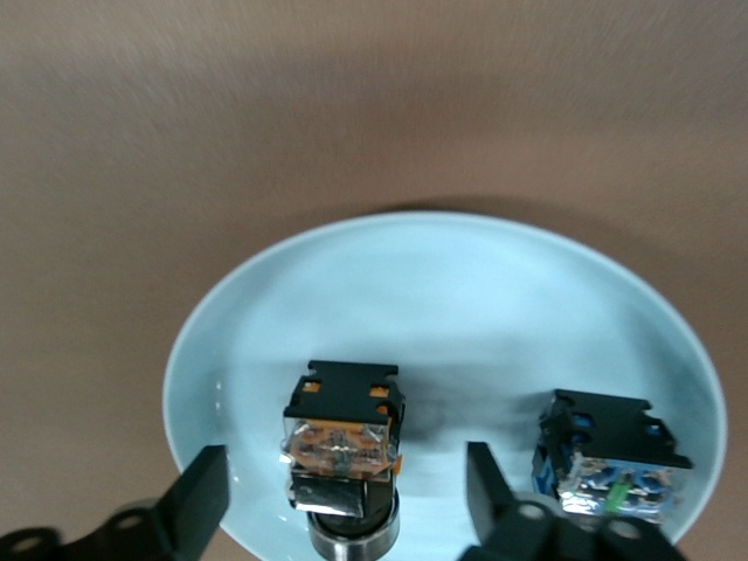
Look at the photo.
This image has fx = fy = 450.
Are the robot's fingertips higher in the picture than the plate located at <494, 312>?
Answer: No.
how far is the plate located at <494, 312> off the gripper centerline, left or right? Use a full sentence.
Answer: To line the gripper up with the plate located at <494, 312>, it needs to move 48 millimetres to the right.
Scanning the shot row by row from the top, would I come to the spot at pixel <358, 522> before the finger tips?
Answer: No.
